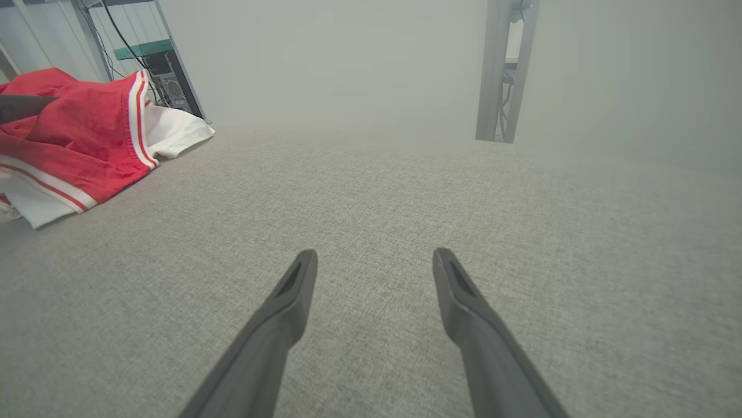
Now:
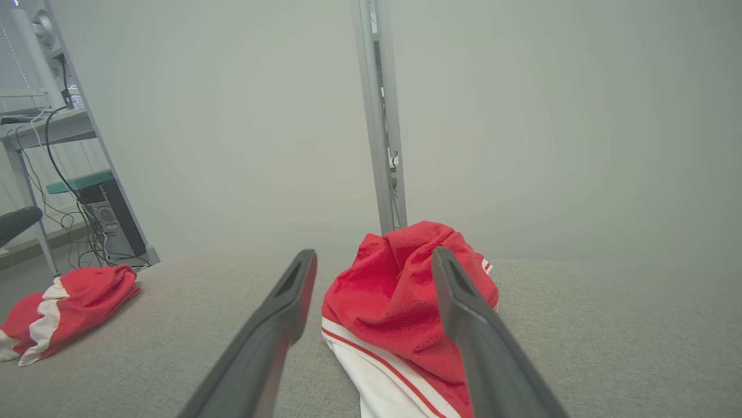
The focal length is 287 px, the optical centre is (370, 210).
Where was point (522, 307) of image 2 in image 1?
out of view
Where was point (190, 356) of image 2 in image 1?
[175, 237]
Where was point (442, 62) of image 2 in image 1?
out of view
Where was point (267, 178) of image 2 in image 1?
[329, 34]
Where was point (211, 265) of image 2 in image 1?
[247, 128]
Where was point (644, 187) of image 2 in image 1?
out of view
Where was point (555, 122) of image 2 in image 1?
out of view
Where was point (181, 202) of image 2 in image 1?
[234, 68]
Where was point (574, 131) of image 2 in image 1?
out of view
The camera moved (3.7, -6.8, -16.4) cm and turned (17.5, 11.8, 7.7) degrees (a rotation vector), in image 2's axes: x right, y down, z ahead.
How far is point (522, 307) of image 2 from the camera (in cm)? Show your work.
Same point in image 1: out of view, so can't triangulate
Estimated depth ≈ 32.1 cm
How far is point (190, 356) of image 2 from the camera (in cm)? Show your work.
Same point in image 1: (175, 237)
Lens distortion: small
Without the rotation = (175, 237) rotated by (-17.5, -11.8, -7.7) degrees = (57, 388)
Disparity in x = 57 - 190 = -133 px
Pixels from centre = 57 - 370 = -313 px
Depth = (focal length × move right - pixels from centre × move ahead) / disparity = (287 × 3.7 - (-313) × (-16.4)) / (-133) = (1061.9 - 5133.2) / (-133) = -4071.3 / (-133) = 30.6 cm
